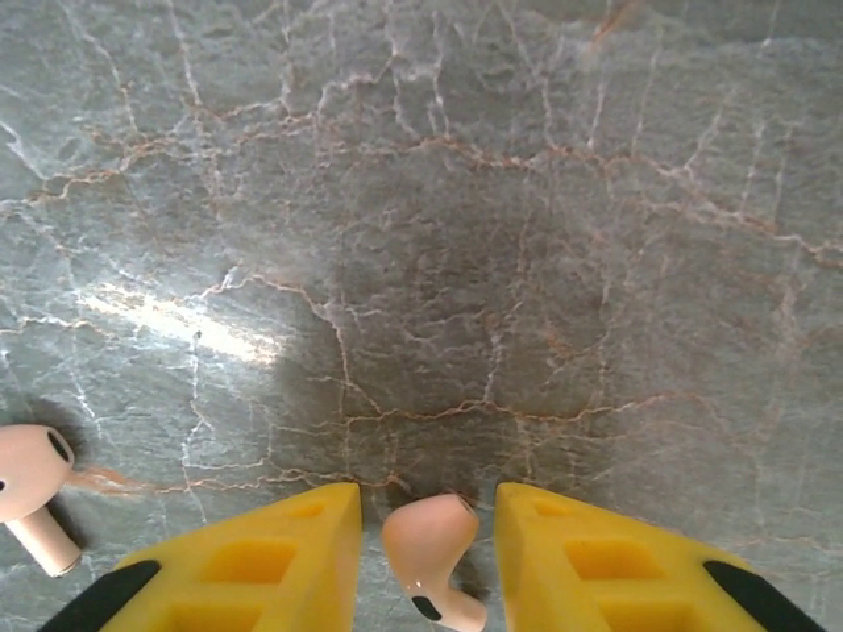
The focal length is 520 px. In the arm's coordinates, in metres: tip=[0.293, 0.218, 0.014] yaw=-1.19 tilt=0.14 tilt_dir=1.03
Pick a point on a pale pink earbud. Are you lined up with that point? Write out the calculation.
Pale pink earbud: pixel (36, 457)
Going straight down, the gripper lands at: (428, 505)
Error right in the picture ≈ -0.066 m
Error up in the picture ≈ 0.012 m
Picture right, in the arm's axes = (cos(yaw), sin(yaw)) = (cos(-1.19), sin(-1.19)) = (0.372, -0.928)
Picture up, in the arm's axes = (-sin(yaw), cos(yaw)) = (0.928, 0.372)
Move = error right · picture right + error up · picture up = -0.066 · (0.372, -0.928) + 0.012 · (0.928, 0.372) = (-0.013, 0.066) m
New position = tip + move = (0.293, 0.218) + (-0.013, 0.066) = (0.280, 0.284) m
Length of the move = √((-0.013)² + 0.066²) = 0.067 m
Lined up (within 0.02 m)? 0.067 ≥ 0.02, so no
